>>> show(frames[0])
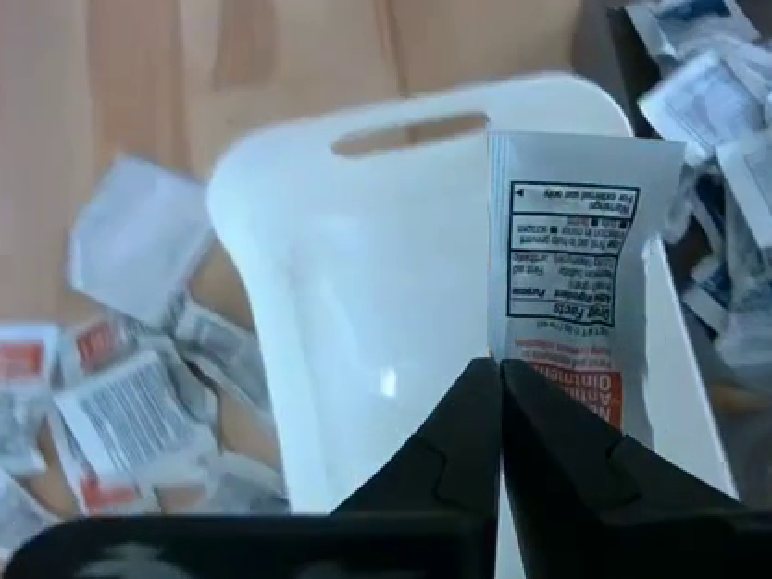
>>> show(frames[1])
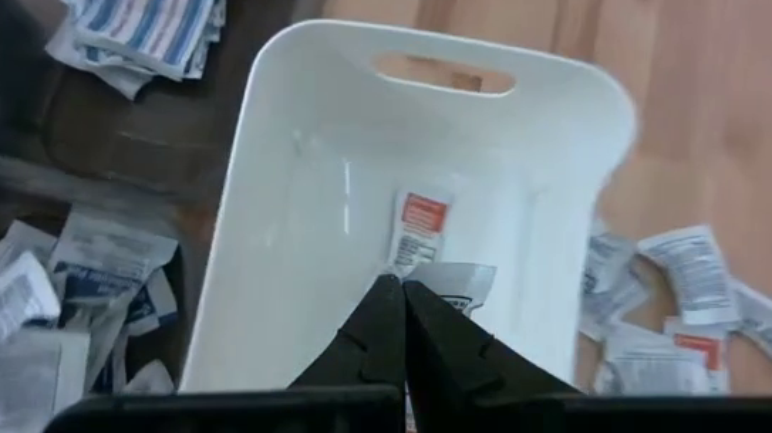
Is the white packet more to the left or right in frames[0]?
left
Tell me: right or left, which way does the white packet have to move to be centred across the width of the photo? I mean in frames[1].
left
